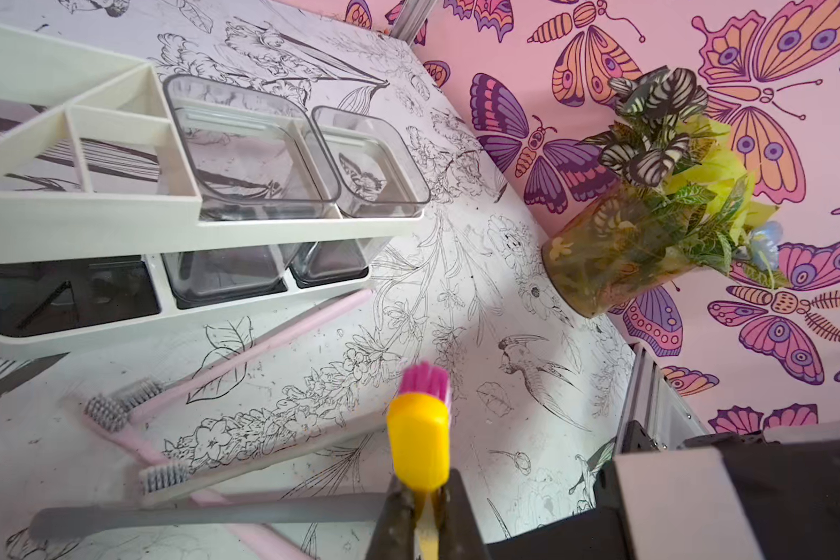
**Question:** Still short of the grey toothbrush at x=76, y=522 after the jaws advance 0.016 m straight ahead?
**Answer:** Yep

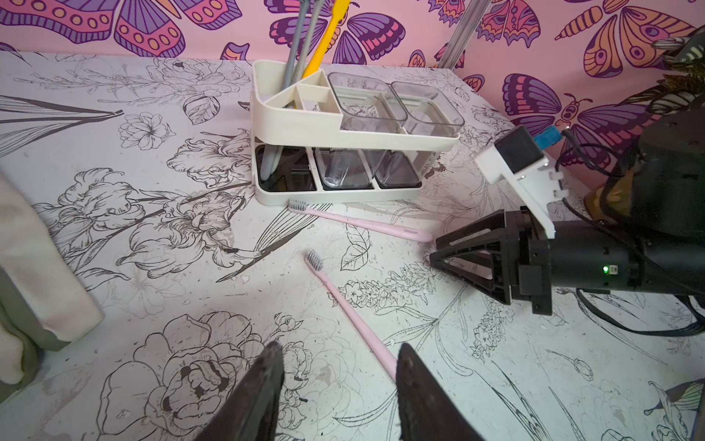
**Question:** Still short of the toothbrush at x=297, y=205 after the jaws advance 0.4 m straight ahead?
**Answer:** Nope

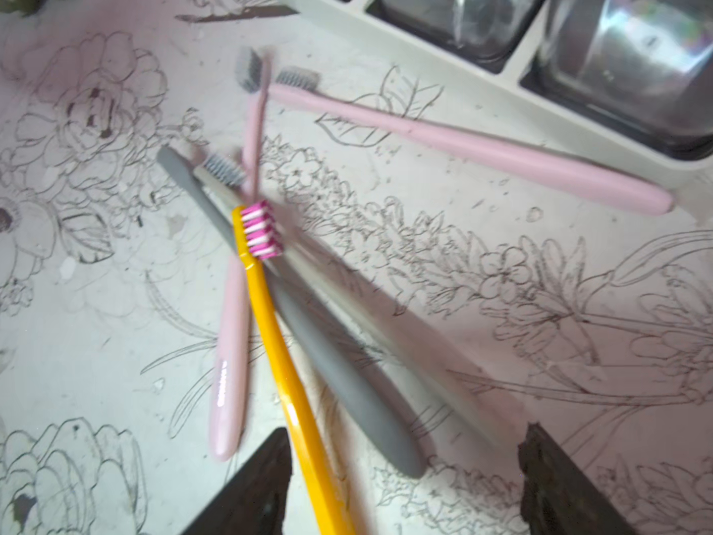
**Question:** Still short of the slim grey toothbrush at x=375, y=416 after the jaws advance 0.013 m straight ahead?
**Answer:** Yep

